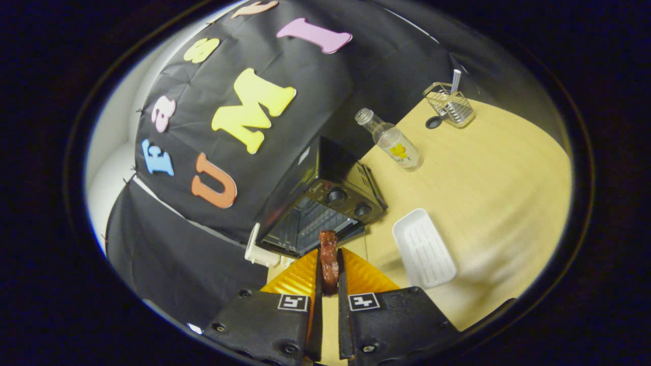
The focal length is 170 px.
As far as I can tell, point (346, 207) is 325 millimetres from the camera.
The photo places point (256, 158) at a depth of 672 millimetres.
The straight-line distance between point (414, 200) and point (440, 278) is 204 millimetres.
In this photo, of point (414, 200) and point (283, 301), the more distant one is point (414, 200).
